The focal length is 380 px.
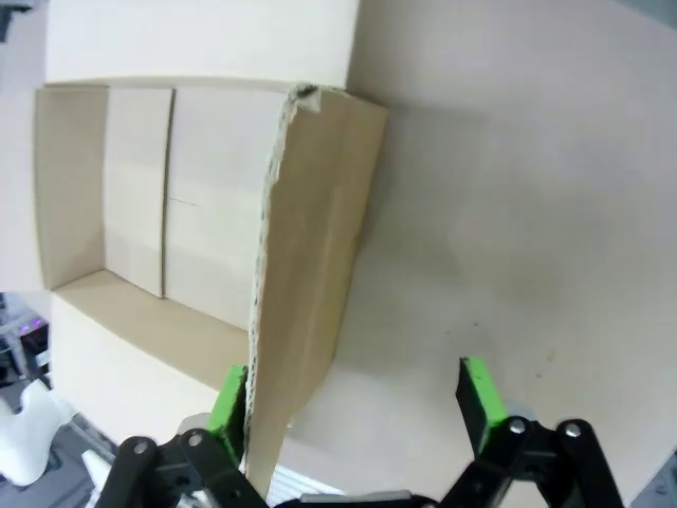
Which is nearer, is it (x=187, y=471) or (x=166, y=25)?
(x=187, y=471)

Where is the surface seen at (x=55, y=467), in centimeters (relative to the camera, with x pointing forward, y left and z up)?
(157.3, 166.7, -119.8)

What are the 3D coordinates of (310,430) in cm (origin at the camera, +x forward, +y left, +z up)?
(41.4, 3.3, -19.3)

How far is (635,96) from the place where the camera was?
0.211 m

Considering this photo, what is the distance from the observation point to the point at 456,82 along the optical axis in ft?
0.853

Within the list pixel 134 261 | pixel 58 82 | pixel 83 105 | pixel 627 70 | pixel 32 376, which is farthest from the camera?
pixel 32 376

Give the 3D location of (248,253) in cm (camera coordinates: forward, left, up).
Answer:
(36.6, 8.9, 1.0)

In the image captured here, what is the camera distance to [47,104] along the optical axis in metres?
0.300

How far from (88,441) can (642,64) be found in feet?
11.853

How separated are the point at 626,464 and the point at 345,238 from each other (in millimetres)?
385

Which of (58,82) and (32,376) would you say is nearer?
(58,82)

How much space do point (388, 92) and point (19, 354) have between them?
8.005 feet

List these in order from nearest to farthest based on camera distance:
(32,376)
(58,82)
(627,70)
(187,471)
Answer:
(187,471) < (627,70) < (58,82) < (32,376)

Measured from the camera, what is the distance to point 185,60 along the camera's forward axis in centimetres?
22.4

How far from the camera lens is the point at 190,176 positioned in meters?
0.365

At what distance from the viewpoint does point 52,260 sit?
1.221ft

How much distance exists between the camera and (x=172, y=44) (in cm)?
22.2

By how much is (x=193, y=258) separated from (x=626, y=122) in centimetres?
42.9

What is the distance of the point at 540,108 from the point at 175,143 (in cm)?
34.1

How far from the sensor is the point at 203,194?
1.199 ft

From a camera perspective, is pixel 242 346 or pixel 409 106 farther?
pixel 242 346

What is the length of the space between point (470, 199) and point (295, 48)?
0.171 m

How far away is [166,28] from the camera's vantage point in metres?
0.218
